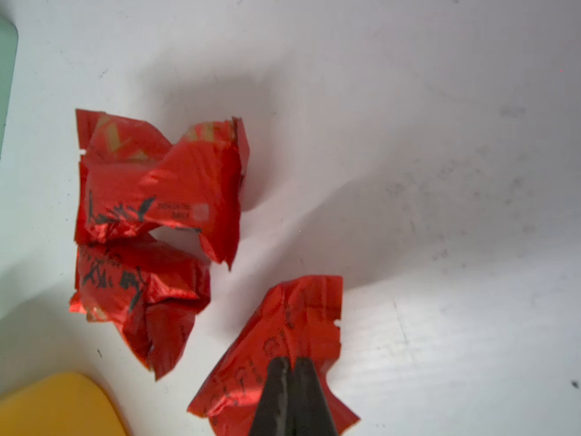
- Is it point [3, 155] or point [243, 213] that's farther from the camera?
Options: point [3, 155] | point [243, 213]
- point [3, 155]
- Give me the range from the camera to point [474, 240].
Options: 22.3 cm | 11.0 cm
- 11.0 cm
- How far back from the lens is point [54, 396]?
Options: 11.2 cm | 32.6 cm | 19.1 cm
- 19.1 cm
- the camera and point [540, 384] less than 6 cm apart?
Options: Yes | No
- No
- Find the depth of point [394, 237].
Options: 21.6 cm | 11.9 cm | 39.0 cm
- 11.9 cm
